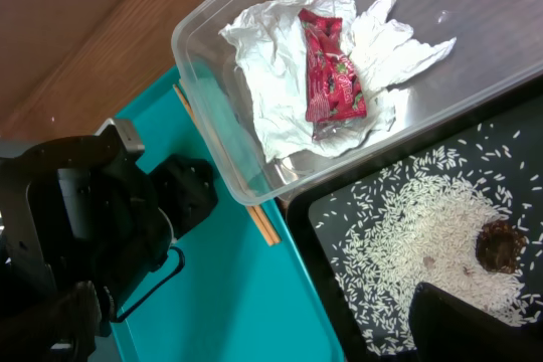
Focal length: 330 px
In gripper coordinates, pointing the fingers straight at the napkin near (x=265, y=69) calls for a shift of 0.5 in to the right and 1.3 in up.
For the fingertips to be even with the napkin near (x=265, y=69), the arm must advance 11.7 in.
